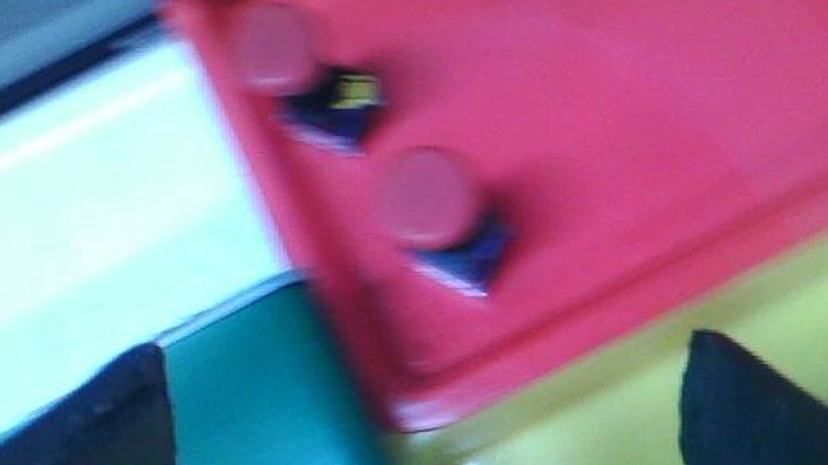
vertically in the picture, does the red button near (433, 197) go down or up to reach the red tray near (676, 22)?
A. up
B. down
A.

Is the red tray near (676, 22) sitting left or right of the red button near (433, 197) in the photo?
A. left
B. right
B.

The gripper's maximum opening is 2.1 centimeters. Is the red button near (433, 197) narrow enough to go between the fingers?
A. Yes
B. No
B.

